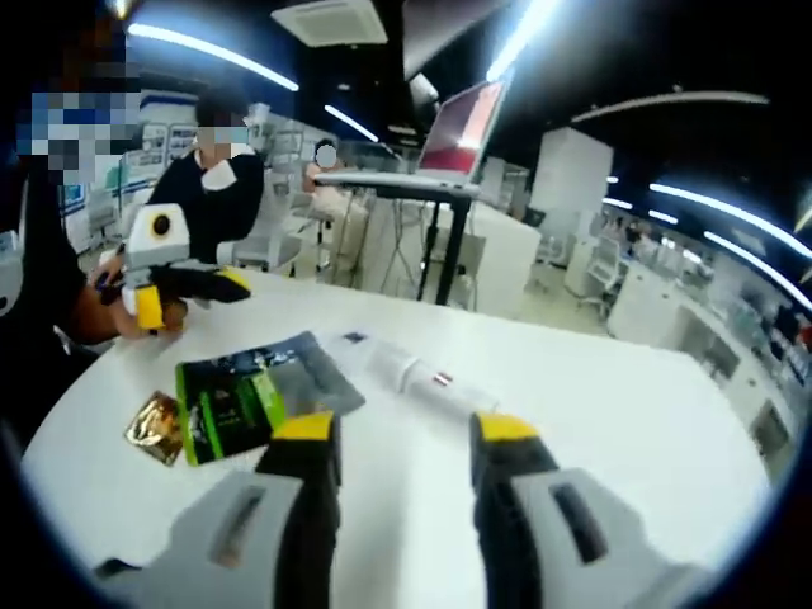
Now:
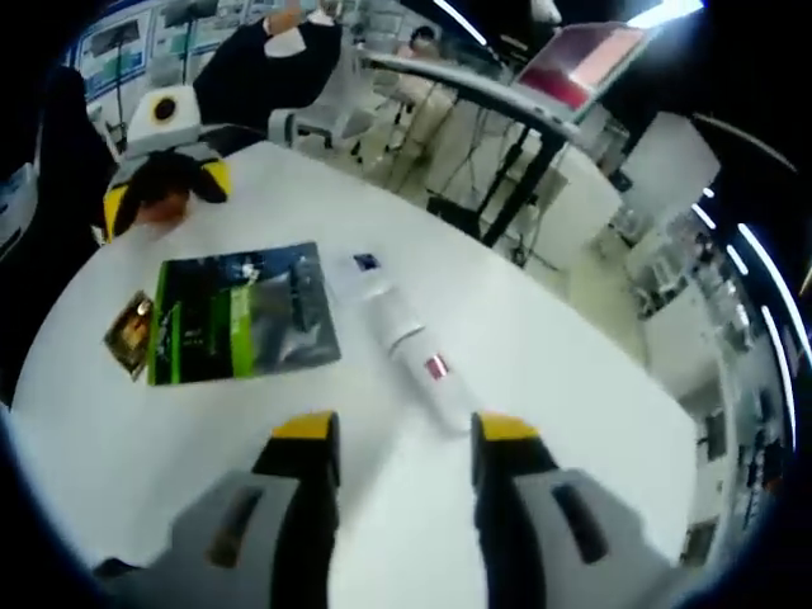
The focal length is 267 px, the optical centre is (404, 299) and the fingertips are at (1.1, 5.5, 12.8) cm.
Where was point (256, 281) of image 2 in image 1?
[271, 367]
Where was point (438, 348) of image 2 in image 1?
[438, 370]
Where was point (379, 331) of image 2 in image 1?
[388, 378]
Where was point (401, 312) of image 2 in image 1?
[400, 356]
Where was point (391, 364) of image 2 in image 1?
[407, 397]
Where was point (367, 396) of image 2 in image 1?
[395, 431]
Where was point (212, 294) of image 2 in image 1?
[235, 383]
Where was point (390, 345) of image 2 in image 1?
[400, 381]
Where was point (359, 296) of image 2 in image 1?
[360, 359]
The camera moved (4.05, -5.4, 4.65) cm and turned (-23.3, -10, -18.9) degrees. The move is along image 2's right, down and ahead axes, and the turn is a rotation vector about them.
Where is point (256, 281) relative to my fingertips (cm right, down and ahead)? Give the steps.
In image 1: (271, 367)
Lens distortion: significant, but it mostly cancels in the depth
Without the rotation = (271, 367) rotated by (23.3, 10, 18.9) degrees = (327, 221)
Disparity in x = 327 - 256 = 71 px
Pixels from centre = 327 - 404 = -77 px
Depth = (focal length · move right - pixels from centre · move ahead) / disparity = (267 · 4.05 - (-77) · 4.65) / 71 = (1081.35 - (-358.05)) / 71 = 1439.4 / 71 = 20.3 cm
Right of the camera ≈ -12.7 cm
Down from the camera ≈ -1.6 cm
Offset = (right, down, depth) - fingertips = (-12.7, -1.6, 20.3) - (1.1, 5.5, 12.8) = (-13.8, -7.1, 7.5) cm
Is that point where the fingertips would close? no
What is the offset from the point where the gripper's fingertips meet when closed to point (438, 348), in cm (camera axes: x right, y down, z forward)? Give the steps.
In image 1: (438, 370)
Lens distortion: small
Without the rotation = (438, 370) rotated by (23.3, 10, 18.9) degrees = (477, 277)
Disparity in y = 277 - 348 = -71 px
Pixels from centre = 277 - 299 = -22 px
Depth = (focal length · move down - pixels from centre · move ahead) / disparity = (267 · (-5.4) - (-22) · 4.65) / (-71) = (-1441.8 - (-102.3)) / (-71) = -1339.5 / (-71) = 18.9 cm
Right of the camera = (x - centre x) · depth / focal length = (438 - 404) · 18.9 / 267 = 2.4 cm
Down from the camera = (y - centre y) · depth / focal length = (348 - 299) · 18.9 / 267 = 3.5 cm
Offset = (right, down, depth) - fingertips = (2.4, 3.5, 18.9) - (1.1, 5.5, 12.8) = (1.3, -2.0, 6.1) cm
Is that point where the fingertips would close? no
